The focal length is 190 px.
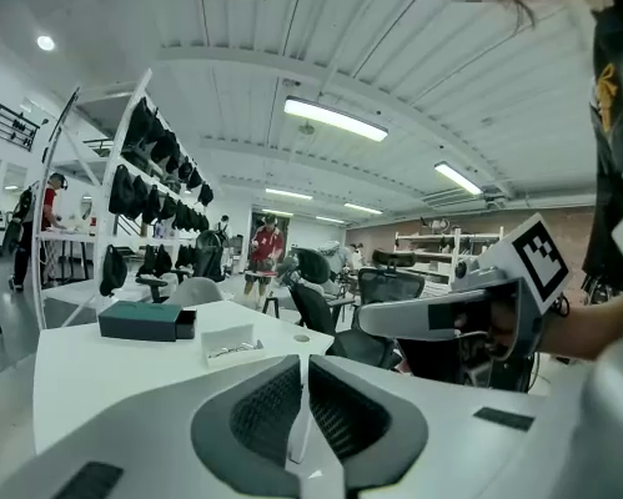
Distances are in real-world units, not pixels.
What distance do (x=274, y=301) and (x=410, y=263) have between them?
3.938ft

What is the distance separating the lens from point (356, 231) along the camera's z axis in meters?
5.227

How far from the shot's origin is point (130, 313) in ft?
1.327

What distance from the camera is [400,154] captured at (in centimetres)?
284.8

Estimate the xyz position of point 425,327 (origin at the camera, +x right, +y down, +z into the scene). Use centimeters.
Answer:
(8.4, 5.6, 12.1)

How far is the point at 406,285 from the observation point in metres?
1.321

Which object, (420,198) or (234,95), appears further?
(420,198)

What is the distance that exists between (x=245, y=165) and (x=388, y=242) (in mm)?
4055

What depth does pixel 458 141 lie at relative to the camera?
2.042 m

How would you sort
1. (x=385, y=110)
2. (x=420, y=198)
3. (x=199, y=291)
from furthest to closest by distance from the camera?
(x=420, y=198), (x=385, y=110), (x=199, y=291)

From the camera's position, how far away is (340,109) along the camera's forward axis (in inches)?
81.66

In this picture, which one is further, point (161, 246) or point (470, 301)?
point (161, 246)

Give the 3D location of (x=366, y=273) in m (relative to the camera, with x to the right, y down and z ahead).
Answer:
(0.444, 0.194, 1.486)

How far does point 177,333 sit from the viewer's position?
0.460 m

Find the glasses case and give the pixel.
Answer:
(139,321)

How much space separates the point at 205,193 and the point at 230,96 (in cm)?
131.8

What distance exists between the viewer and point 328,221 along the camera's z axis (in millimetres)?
4962

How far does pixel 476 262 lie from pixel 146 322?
0.706m
